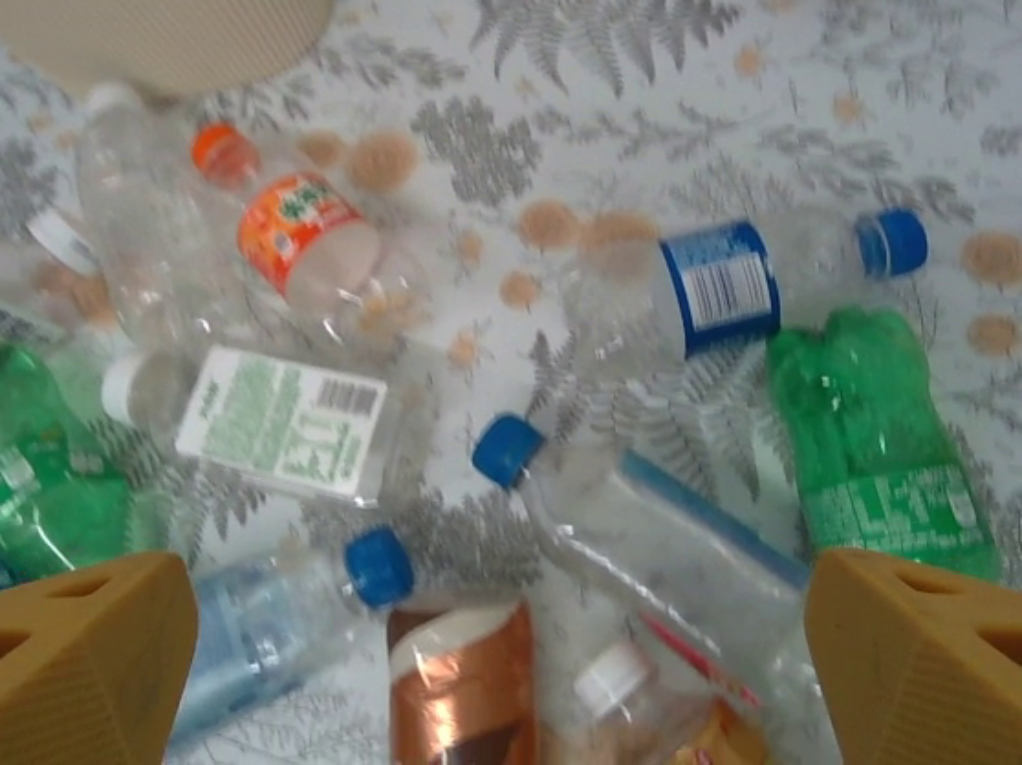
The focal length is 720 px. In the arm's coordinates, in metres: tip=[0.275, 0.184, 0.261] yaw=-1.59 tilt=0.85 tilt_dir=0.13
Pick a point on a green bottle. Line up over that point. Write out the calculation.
Green bottle: at (883, 485)
Going straight down, the gripper lands at: (599, 603)
Offset right in the picture ≈ 0.108 m
Offset up in the picture ≈ 0.037 m
Picture right, in the arm's axes = (cos(yaw), sin(yaw)) = (cos(-1.59), sin(-1.59)) = (-0.019, -1.000)
Picture up, in the arm's axes = (-sin(yaw), cos(yaw)) = (1.000, -0.019)
Move = offset right * picture right + offset up * picture up = 0.108 * (-0.019, -1.000) + 0.037 * (1.000, -0.019) = (0.035, -0.109) m
New position = tip + move = (0.275, 0.184) + (0.035, -0.109) = (0.310, 0.075) m
Distance to move = sqrt(0.035^2 + (-0.109)^2) = 0.114 m
Lined up before the move (within 0.02 m)? 0.114 >= 0.02, so no
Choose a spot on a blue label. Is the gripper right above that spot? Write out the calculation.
Blue label: at (720, 271)
Going straight down, the gripper lands at: (599, 603)
Offset right in the picture ≈ 0.062 m
Offset up in the picture ≈ 0.127 m
Picture right, in the arm's axes = (cos(yaw), sin(yaw)) = (cos(-1.59), sin(-1.59)) = (-0.019, -1.000)
Picture up, in the arm's axes = (-sin(yaw), cos(yaw)) = (1.000, -0.019)
Move = offset right * picture right + offset up * picture up = 0.062 * (-0.019, -1.000) + 0.127 * (1.000, -0.019) = (0.126, -0.064) m
New position = tip + move = (0.275, 0.184) + (0.126, -0.064) = (0.401, 0.120) m
Distance to move = sqrt(0.126^2 + (-0.064)^2) = 0.141 m
Lined up (within 0.02 m)? 0.141 >= 0.02, so no
